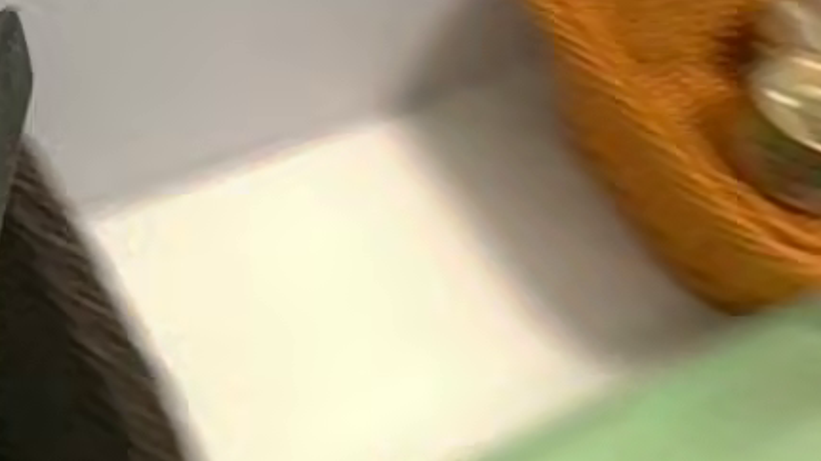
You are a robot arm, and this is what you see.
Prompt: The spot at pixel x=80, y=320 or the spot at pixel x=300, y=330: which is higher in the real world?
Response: The spot at pixel x=80, y=320

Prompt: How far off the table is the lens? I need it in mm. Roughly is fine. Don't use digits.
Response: Three hundred seventy-three millimetres

